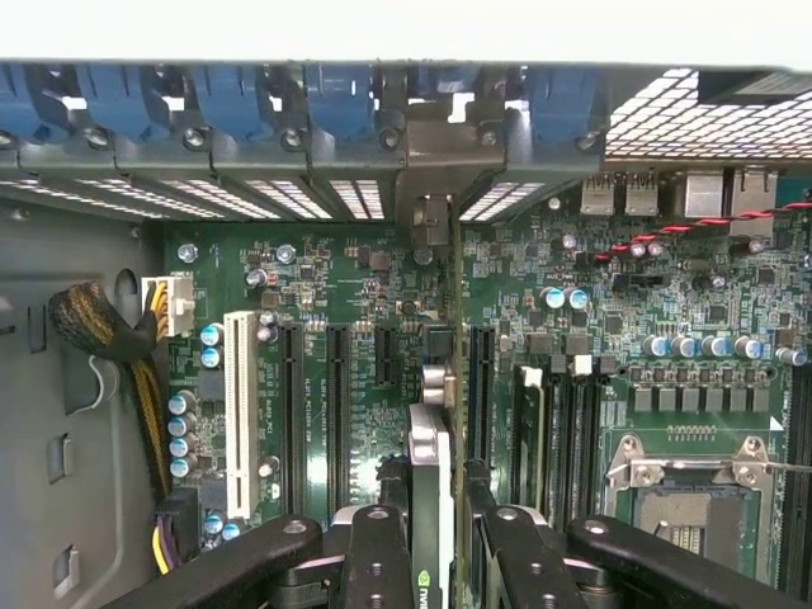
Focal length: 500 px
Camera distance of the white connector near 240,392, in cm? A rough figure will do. 20 centimetres
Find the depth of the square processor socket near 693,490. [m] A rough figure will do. 0.22 metres
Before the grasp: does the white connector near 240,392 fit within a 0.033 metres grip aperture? yes
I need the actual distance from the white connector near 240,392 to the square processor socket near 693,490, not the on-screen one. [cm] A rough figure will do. 20 centimetres
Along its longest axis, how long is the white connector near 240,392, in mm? 86 millimetres
